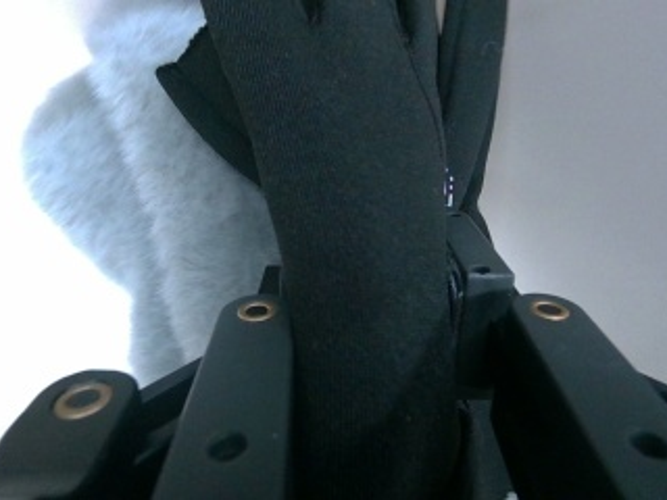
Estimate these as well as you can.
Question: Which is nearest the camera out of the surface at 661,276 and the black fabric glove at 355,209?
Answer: black fabric glove at 355,209

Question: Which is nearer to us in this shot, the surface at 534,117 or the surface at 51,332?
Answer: surface at 51,332

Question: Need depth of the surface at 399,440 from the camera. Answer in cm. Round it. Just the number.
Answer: 7

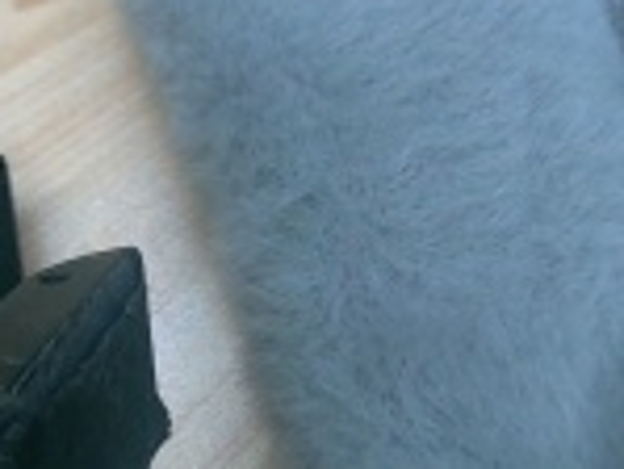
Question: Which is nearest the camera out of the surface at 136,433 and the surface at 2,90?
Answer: surface at 136,433

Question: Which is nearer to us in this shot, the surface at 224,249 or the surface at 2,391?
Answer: surface at 2,391

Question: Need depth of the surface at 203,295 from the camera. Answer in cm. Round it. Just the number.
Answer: 14

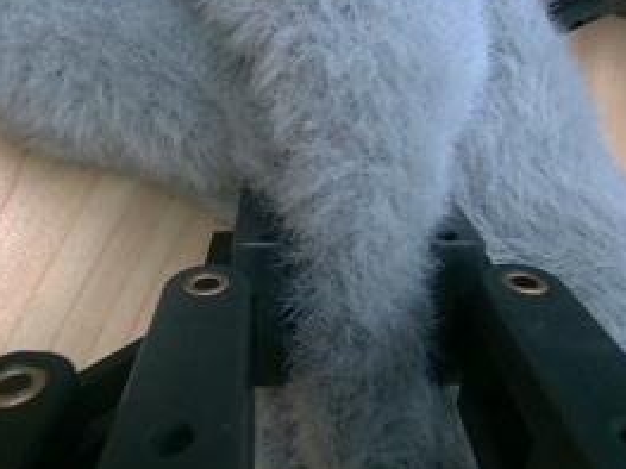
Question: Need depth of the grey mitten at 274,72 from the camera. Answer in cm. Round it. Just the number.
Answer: 9

